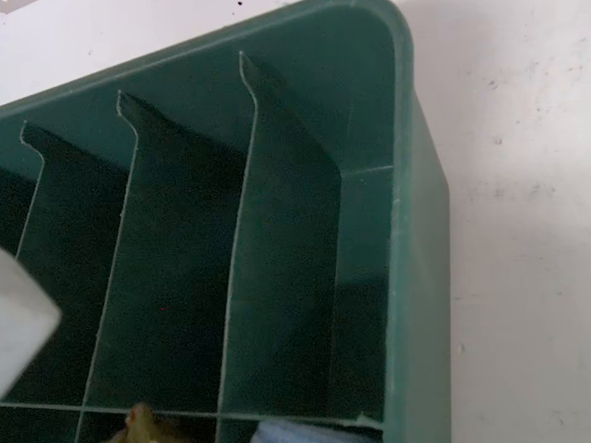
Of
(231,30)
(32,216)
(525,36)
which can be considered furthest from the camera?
(32,216)

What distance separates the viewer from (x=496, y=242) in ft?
0.542

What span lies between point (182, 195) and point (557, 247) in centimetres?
16.2

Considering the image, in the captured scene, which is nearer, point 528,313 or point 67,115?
point 528,313

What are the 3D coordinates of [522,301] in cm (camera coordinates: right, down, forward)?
(8.9, 2.9, 15.1)

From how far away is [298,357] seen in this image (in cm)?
16.6

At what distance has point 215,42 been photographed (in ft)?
0.537

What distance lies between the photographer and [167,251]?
0.199 metres

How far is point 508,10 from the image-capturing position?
20.0cm

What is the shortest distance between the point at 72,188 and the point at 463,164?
18.6cm

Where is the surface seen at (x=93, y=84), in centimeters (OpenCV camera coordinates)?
(-7.5, -4.8, 19.6)

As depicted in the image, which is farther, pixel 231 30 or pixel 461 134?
pixel 461 134

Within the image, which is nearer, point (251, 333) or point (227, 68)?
point (251, 333)

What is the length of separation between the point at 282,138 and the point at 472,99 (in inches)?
3.62

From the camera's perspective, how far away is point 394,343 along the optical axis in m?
0.090

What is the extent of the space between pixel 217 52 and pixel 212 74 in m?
0.011

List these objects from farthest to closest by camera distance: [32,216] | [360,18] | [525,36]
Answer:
[32,216] > [525,36] > [360,18]

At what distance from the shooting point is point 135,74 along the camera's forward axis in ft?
0.605

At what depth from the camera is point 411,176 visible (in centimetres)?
10.5

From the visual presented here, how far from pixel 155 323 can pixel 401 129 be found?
0.129m

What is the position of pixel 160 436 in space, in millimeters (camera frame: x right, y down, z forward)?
(-38, 59, 129)

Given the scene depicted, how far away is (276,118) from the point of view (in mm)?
174

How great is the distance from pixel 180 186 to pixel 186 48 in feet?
0.195
